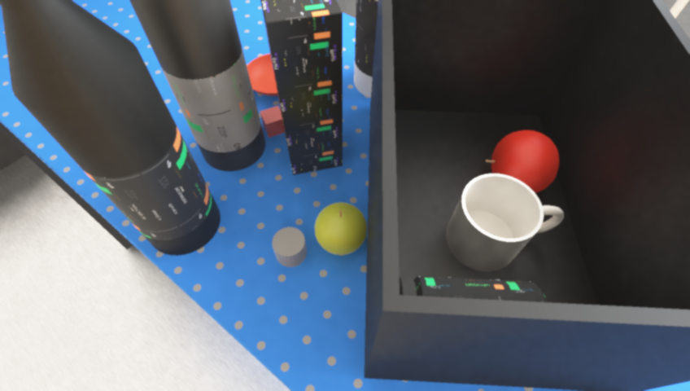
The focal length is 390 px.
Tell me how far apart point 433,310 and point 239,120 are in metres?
0.345

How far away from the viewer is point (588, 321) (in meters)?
0.200

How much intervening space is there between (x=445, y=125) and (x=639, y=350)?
15.09 inches

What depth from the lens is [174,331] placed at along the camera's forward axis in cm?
121.7

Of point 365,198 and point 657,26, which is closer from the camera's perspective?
point 657,26

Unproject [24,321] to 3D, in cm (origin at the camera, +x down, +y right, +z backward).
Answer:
(39.6, -101.2, -123.2)

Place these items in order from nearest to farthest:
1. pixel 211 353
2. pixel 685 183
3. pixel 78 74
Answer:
pixel 78 74
pixel 685 183
pixel 211 353

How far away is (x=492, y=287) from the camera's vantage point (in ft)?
1.220

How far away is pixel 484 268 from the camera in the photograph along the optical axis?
439 mm

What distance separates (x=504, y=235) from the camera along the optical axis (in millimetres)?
467

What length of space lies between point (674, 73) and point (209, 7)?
1.339 feet

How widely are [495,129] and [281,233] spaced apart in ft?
1.131

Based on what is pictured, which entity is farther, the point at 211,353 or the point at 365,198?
the point at 211,353

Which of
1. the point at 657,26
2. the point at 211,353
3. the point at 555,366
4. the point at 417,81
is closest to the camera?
the point at 555,366

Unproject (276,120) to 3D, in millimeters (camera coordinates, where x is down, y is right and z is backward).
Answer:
(-104, -95, -541)

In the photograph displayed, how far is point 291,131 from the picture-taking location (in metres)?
0.454

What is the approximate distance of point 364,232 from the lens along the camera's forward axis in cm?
43.6

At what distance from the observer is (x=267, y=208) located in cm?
49.4

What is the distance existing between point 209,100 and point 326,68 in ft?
0.438

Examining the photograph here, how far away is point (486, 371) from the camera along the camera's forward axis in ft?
1.061

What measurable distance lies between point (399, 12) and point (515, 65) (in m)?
0.174

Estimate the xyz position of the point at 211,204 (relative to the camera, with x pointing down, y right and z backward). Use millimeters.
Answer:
(11, -154, -450)

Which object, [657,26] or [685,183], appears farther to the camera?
[657,26]
